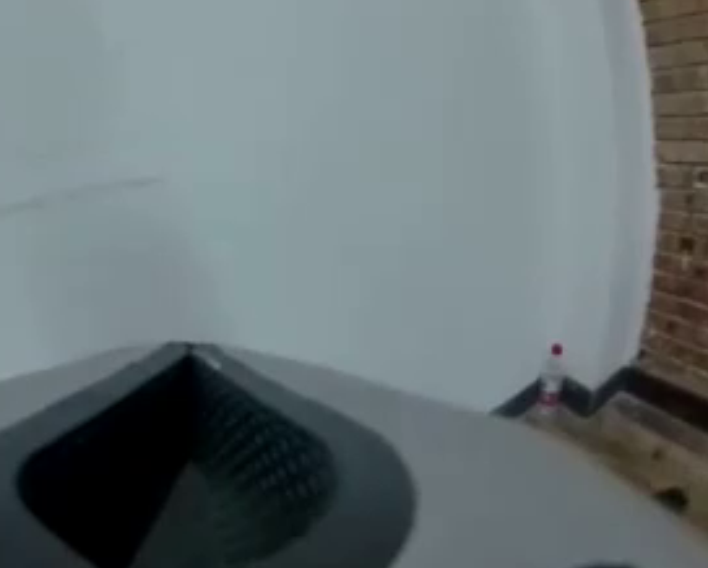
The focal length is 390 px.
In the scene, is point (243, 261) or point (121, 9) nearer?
point (121, 9)

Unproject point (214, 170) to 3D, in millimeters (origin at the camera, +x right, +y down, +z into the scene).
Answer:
(-208, -168, 565)

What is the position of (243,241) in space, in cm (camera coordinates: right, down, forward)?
(-17.5, -6.5, 63.1)

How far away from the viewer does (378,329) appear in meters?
0.848

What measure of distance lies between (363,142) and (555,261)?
711 millimetres

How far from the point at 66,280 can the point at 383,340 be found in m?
0.609

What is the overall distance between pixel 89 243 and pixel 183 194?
0.546ft

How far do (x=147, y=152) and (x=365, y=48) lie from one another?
0.427m

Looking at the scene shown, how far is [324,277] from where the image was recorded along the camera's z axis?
73.6cm

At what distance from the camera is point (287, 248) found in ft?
2.226

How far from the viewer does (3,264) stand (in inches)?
17.54

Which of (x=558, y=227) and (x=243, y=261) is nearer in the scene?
(x=243, y=261)

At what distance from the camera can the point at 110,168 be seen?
48.0 centimetres

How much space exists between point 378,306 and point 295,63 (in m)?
0.483

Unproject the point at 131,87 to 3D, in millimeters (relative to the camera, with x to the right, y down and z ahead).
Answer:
(-310, -273, 452)

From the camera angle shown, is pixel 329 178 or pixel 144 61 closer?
pixel 144 61

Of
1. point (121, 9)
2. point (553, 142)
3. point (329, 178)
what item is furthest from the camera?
point (553, 142)

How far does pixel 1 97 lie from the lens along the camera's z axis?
0.354m

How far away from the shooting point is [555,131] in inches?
38.20

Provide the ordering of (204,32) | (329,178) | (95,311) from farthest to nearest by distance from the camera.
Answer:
(329,178) → (95,311) → (204,32)

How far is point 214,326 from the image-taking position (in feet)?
2.165

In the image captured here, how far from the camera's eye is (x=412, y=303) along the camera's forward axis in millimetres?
872
